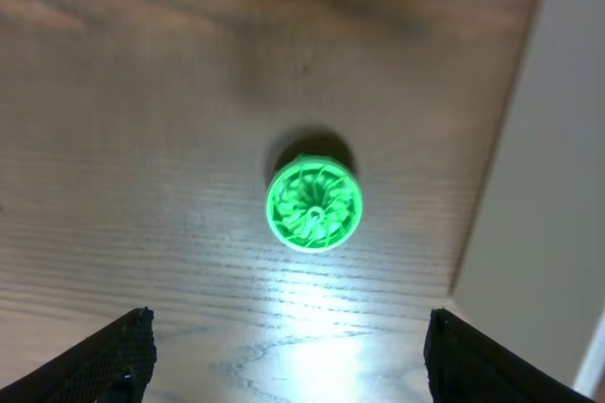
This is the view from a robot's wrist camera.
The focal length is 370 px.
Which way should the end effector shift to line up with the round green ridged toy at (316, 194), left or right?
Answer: right
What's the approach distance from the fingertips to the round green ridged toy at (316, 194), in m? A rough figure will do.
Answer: 0.10 m
